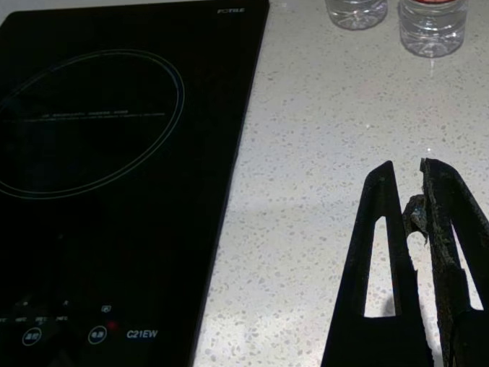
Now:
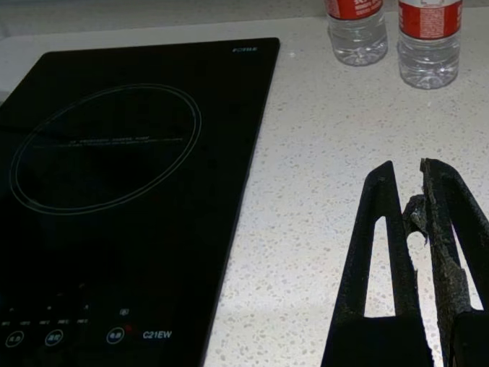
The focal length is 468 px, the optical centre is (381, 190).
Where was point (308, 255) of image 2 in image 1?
[302, 245]
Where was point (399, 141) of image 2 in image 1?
[399, 116]
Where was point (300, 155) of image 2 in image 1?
[292, 132]
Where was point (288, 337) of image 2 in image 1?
[282, 336]
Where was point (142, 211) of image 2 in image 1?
[123, 195]
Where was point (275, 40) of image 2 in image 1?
[264, 0]
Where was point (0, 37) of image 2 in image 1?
out of view
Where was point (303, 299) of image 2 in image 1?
[297, 294]
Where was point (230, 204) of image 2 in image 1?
[218, 187]
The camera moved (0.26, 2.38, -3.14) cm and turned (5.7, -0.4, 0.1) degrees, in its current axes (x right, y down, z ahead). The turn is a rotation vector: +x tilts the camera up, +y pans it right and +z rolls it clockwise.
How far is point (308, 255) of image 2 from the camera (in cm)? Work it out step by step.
Match in image 1: (302, 245)
Lens distortion: small
Without the rotation = (302, 245) rotated by (-5.7, 0.4, -0.1) degrees = (304, 293)
Parallax in y = 293 - 255 = 38 px
Pixels from centre = 293 - 190 = 103 px
Depth = (focal length × move down - pixels from centre × move ahead) / parallax = (468 × 2.38 - 103 × (-3.14)) / 38 = (1113.84 - (-323.42)) / 38 = 1437.26 / 38 = 37.8 cm
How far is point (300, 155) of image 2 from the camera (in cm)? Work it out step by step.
Match in image 1: (292, 132)
Lens distortion: small
Without the rotation = (292, 132) rotated by (-5.7, 0.4, -0.1) degrees = (296, 179)
Parallax in y = 179 - 155 = 24 px
Pixels from centre = 179 - 190 = -11 px
Depth = (focal length × move down - pixels from centre × move ahead) / parallax = (468 × 2.38 - (-11) × (-3.14)) / 24 = (1113.84 - 34.54) / 24 = 1079.3 / 24 = 45.0 cm
